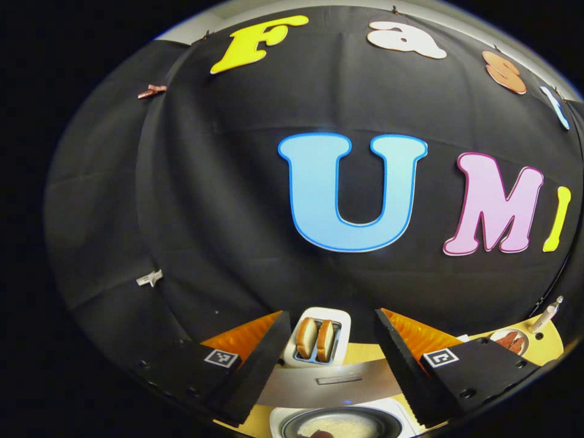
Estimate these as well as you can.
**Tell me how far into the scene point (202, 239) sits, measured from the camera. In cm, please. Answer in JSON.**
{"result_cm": 53.2}

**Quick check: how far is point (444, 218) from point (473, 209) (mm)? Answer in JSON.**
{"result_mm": 90}

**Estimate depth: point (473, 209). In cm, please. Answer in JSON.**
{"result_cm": 30.8}

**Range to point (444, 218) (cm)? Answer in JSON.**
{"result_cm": 34.2}

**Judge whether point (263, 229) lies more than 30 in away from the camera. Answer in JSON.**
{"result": false}

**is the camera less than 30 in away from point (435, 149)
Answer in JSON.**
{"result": true}

